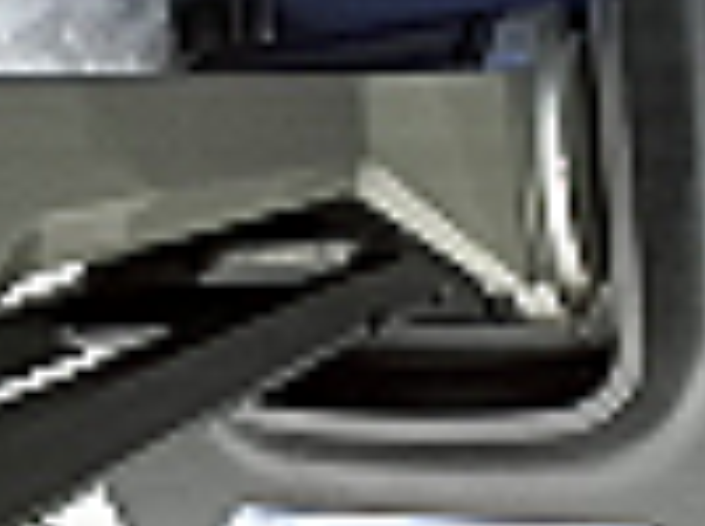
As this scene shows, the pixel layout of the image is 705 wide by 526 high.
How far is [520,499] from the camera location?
0.431 meters

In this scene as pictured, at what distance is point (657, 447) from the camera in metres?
0.391

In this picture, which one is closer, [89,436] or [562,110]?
[89,436]

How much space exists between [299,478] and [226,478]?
0.157 ft

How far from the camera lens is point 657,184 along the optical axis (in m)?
0.370

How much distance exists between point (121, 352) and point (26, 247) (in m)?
0.057

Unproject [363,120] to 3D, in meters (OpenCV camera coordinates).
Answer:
(0.003, -0.038, 0.258)

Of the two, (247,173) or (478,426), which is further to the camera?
(478,426)

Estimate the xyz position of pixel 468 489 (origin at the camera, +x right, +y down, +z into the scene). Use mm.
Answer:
(55, 105, 445)

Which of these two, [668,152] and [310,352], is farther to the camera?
[668,152]

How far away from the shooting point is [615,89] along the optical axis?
35.5 centimetres

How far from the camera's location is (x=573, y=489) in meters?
0.415

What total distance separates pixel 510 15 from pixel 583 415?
16.5 cm

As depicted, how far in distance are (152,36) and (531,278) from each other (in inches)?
8.14

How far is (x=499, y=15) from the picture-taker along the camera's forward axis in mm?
343

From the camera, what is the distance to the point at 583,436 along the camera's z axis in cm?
40.5

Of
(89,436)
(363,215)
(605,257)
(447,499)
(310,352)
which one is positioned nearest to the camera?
(89,436)

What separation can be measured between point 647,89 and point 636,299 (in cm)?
8.5

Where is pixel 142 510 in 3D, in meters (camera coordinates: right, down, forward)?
(-0.114, 0.137, 0.564)

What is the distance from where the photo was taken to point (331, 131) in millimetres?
245

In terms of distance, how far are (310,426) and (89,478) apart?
0.289 meters

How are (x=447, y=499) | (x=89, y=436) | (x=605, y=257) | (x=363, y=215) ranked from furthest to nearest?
(x=447, y=499) > (x=605, y=257) > (x=363, y=215) > (x=89, y=436)

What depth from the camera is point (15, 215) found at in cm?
15.9
